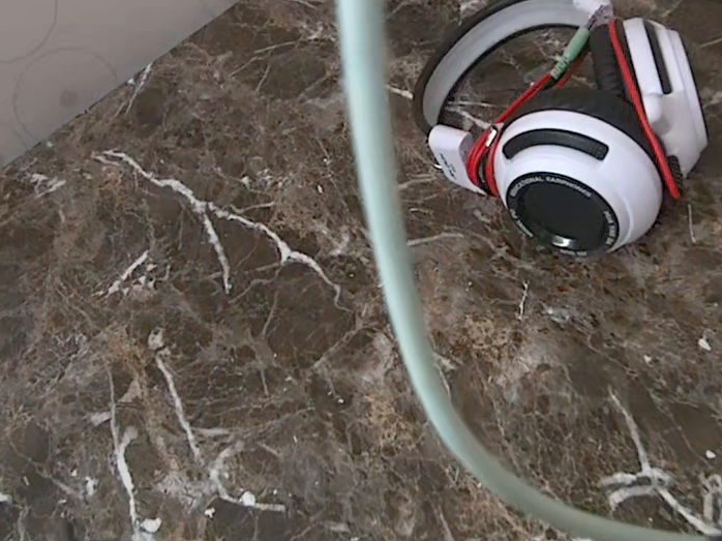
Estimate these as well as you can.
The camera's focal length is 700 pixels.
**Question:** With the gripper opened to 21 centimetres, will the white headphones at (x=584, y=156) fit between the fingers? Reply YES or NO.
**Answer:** YES.

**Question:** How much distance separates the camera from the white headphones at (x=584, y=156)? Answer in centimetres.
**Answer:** 37.1

